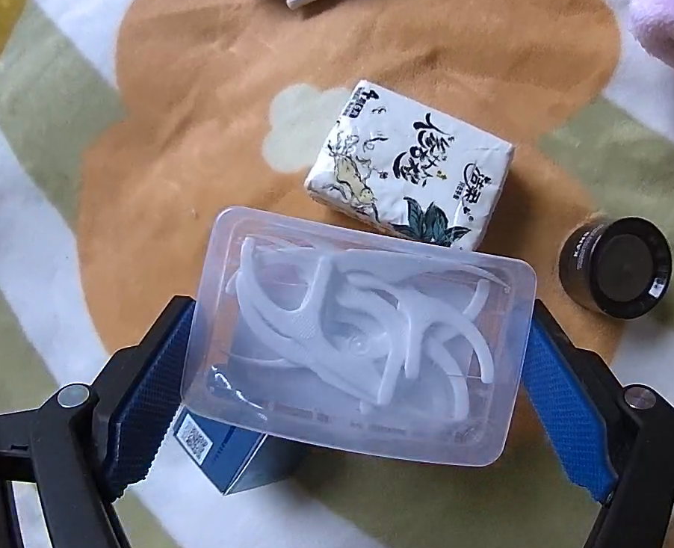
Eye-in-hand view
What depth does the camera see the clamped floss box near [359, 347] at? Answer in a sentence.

The distance from the camera to the clamped floss box near [359, 347] is 0.109 meters.

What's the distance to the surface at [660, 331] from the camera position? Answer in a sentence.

Seen from the camera, the surface at [660, 331] lies at a depth of 0.155 meters.

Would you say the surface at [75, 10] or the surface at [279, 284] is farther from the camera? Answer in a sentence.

Comparing the surface at [75, 10] with the surface at [279, 284], the object at greater depth is the surface at [75, 10].

